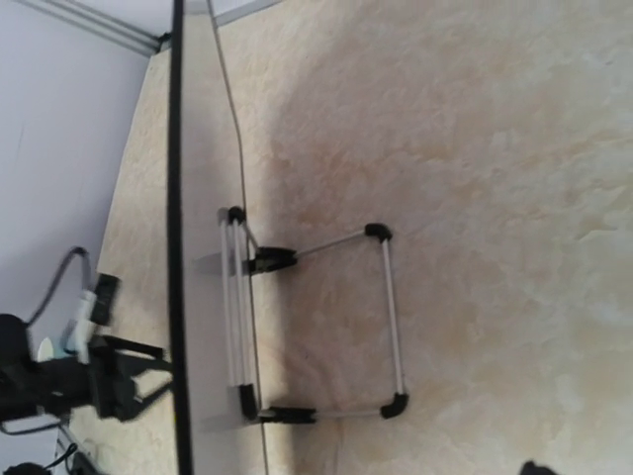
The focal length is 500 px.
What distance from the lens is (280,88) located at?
0.573 m

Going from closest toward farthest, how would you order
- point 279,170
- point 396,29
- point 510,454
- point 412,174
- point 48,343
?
point 510,454
point 412,174
point 396,29
point 279,170
point 48,343

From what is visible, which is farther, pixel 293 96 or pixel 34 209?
pixel 34 209

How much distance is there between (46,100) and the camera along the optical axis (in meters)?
0.822

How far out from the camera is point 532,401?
306mm

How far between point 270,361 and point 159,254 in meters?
0.290

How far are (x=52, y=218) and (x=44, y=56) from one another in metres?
0.291

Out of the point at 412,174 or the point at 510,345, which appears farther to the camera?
the point at 412,174

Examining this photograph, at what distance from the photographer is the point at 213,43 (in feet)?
1.195

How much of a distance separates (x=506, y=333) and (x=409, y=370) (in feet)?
0.276

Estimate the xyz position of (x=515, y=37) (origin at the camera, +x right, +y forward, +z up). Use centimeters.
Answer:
(16.1, 36.6, 15.8)

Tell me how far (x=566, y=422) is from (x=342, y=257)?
0.234m

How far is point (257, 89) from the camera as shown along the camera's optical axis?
1.996 feet

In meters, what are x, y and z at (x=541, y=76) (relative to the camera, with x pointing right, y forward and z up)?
(0.171, 0.345, 0.119)

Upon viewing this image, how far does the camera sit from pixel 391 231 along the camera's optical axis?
420 mm

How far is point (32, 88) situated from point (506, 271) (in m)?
0.830

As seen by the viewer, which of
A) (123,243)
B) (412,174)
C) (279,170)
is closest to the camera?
(412,174)

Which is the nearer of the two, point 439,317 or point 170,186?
point 170,186

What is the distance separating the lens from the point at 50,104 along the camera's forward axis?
82.8 centimetres

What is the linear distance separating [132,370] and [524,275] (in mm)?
379

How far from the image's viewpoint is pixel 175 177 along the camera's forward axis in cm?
20.8

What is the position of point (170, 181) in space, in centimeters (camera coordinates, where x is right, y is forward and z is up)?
(-5.9, 20.7, 2.4)

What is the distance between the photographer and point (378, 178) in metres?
0.441
